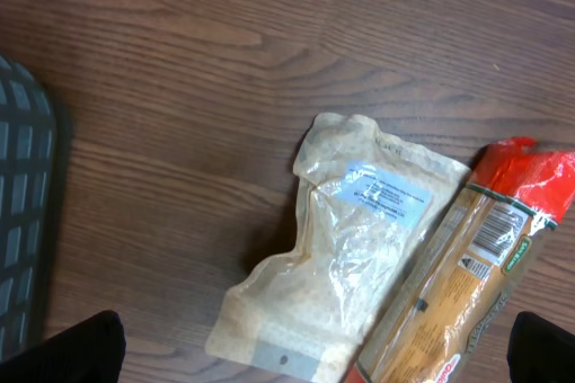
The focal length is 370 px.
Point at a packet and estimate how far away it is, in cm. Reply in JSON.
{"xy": [380, 185], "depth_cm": 28.6}
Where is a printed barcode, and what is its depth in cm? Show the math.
Position in the image: (493, 242)
Edges: (484, 257), (513, 208)
Size in the image = √((513 − 484)² + (257 − 208)²) = 57 px
True size ≈ 4.2 cm
Distance = focal length × true size ÷ size in the image = 370 × 4.2 ÷ 57 = 27.3 cm
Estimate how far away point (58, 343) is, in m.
0.075
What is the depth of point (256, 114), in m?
0.312
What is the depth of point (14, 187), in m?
0.234
